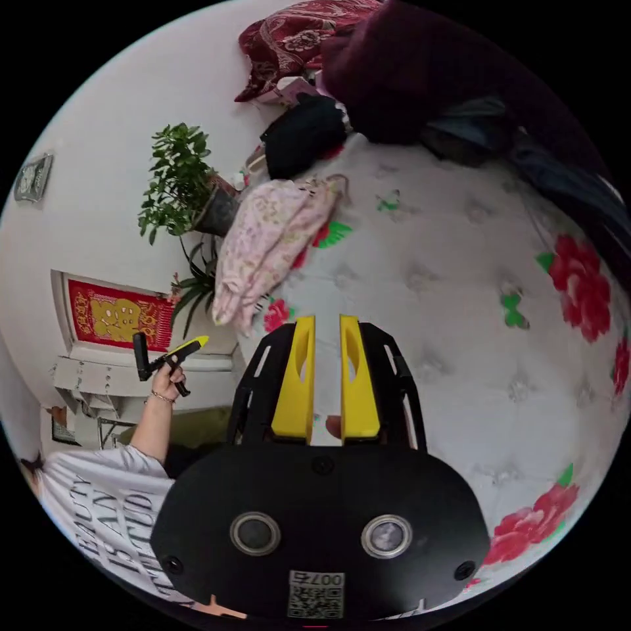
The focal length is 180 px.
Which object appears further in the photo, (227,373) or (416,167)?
(227,373)

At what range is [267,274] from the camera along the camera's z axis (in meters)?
0.381

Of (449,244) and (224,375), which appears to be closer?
(449,244)

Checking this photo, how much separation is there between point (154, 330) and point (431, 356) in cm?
203.3

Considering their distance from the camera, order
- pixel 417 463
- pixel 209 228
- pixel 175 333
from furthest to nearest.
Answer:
pixel 175 333 > pixel 209 228 > pixel 417 463

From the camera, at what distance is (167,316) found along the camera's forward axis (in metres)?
1.348

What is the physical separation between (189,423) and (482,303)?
1298 millimetres

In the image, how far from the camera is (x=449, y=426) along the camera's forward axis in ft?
0.497

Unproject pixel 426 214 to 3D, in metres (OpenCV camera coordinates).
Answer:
(0.161, -0.157, 0.216)

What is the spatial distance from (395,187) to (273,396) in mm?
353

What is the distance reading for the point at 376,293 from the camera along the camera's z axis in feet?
0.823

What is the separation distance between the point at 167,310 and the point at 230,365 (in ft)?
3.745

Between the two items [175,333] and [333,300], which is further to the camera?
[175,333]

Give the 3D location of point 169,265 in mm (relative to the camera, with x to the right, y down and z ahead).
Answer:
(-927, -349, 899)

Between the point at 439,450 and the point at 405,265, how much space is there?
24.2 centimetres

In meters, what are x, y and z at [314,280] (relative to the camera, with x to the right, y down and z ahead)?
(-0.006, -0.076, 0.330)

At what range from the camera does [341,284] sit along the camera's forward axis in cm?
29.2

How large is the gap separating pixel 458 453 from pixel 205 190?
2.945 ft

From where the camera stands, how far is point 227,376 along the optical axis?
7.056ft

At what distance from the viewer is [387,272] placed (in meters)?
0.246

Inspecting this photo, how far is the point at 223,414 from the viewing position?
3.266 feet

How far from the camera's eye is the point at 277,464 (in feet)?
0.143

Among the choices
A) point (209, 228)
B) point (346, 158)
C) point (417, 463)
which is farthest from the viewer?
point (209, 228)
